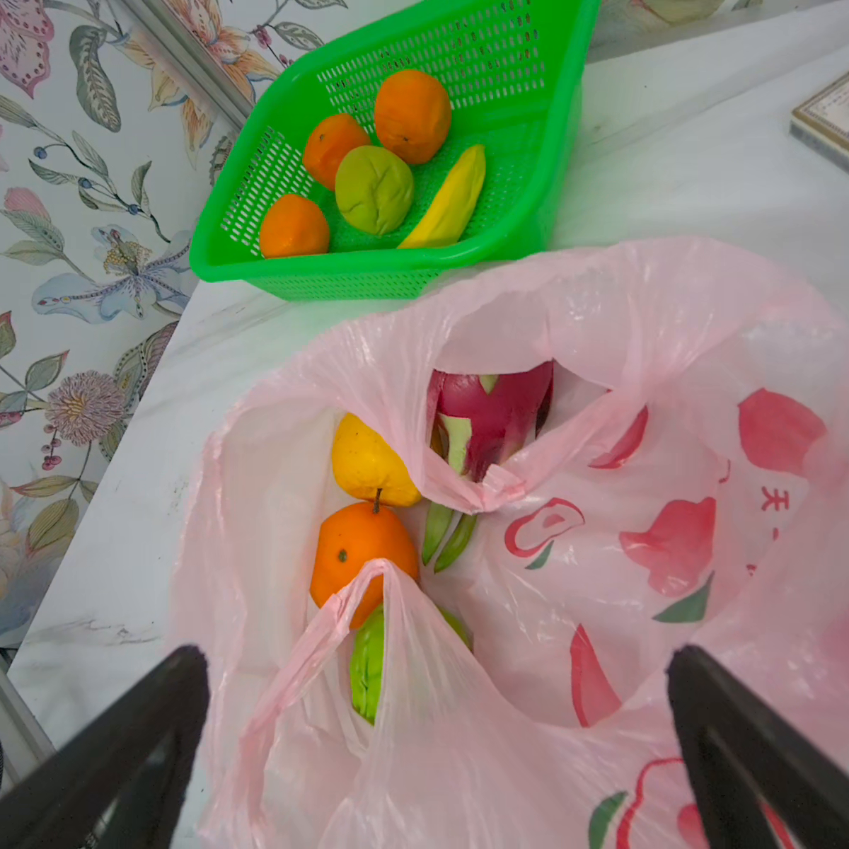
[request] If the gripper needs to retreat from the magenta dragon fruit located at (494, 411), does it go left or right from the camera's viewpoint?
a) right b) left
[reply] b) left
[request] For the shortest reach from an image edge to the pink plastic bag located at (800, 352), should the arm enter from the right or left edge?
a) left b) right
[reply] b) right
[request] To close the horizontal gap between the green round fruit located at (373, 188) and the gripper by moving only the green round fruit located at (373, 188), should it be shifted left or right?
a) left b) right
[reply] b) right
